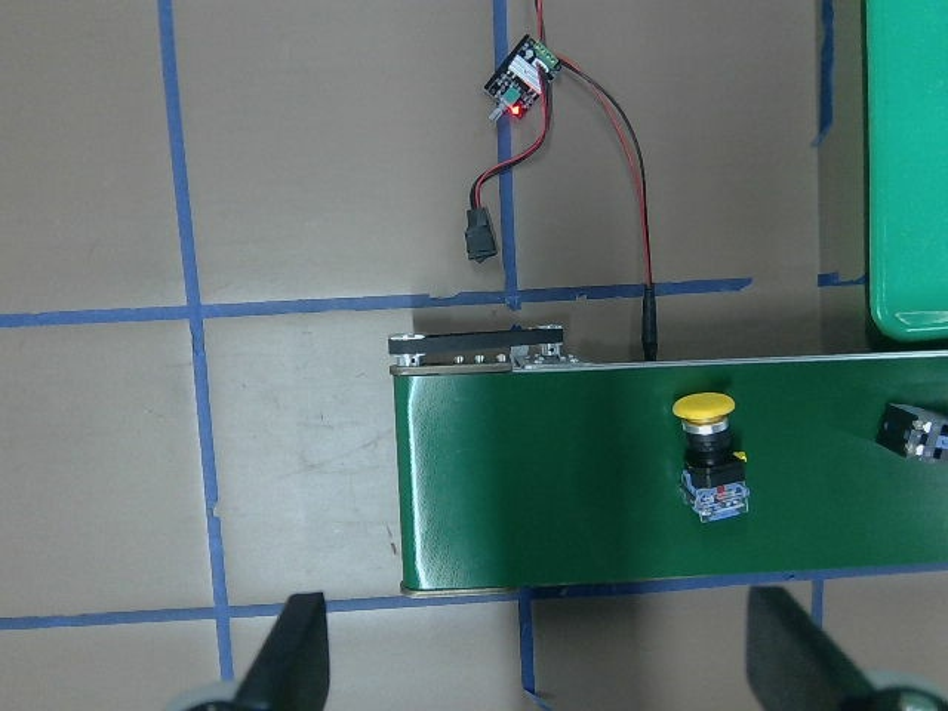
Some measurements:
- What's the horizontal offset of the yellow button located at <702, 408> from the tool tip in this view (centimeters)?
= right by 13.3
- Along the approach axis only, how far from the fingertips to the yellow button located at <702, 408> (centimeters)?
= 29.3
